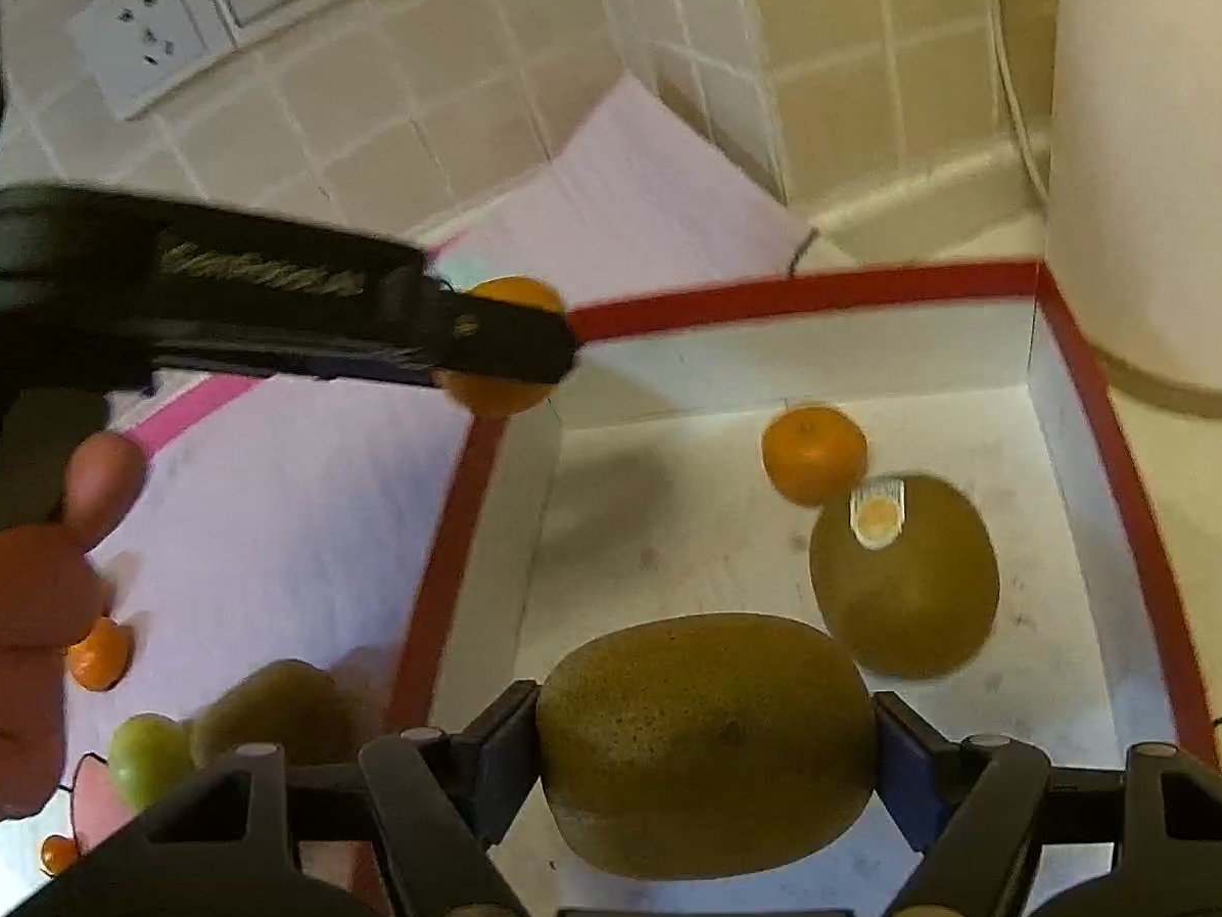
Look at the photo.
### Considering only the brown kiwi at (912,603) and the plain kiwi at (703,746), is the plain kiwi at (703,746) in the background or the foreground?
the foreground

### If a spotlight sweeping sideways lit the plain kiwi at (703,746) first and then the brown kiwi at (912,603), which way was it moving, left or right?
right

### Does the plain kiwi at (703,746) fail to be farther from the camera than the brown kiwi at (912,603)?
yes

### If you removed whichever of the plain kiwi at (703,746) or the brown kiwi at (912,603) is further right in the image, which would remain?
the plain kiwi

